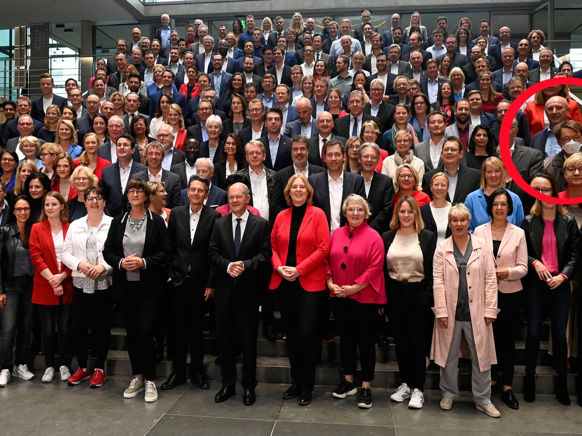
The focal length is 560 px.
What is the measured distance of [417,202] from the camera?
5503mm

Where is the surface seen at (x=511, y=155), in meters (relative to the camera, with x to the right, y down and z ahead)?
(2.42, -0.69, 6.20)

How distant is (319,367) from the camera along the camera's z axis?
17.8 feet

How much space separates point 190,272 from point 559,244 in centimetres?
332

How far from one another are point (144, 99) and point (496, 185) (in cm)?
584

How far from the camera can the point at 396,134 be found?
6.40 metres

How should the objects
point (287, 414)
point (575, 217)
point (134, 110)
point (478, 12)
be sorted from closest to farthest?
point (287, 414)
point (575, 217)
point (134, 110)
point (478, 12)

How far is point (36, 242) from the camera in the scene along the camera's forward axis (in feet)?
17.6

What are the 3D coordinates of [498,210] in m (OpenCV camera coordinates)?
(1.81, -0.06, 4.93)

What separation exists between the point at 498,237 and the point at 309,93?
13.8 ft

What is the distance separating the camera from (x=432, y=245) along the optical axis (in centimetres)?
499

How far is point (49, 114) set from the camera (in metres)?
7.70

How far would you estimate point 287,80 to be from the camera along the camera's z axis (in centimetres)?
992

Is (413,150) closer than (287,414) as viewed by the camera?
No

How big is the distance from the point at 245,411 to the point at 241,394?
42cm

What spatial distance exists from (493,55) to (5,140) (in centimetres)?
851

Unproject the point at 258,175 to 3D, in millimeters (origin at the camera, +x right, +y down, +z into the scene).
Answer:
(-348, -456, 6040)

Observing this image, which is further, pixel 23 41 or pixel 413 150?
pixel 23 41

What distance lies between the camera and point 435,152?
6490 millimetres

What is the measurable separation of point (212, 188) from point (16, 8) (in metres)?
12.8

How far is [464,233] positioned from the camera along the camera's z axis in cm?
482

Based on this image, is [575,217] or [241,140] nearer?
[575,217]

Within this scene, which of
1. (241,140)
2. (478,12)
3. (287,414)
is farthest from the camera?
(478,12)
